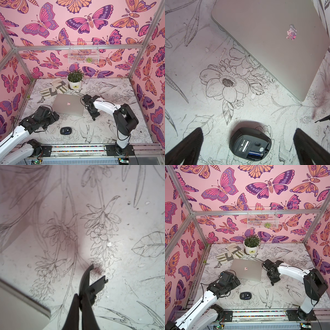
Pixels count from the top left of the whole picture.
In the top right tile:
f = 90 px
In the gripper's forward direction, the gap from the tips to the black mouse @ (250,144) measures 5 cm.
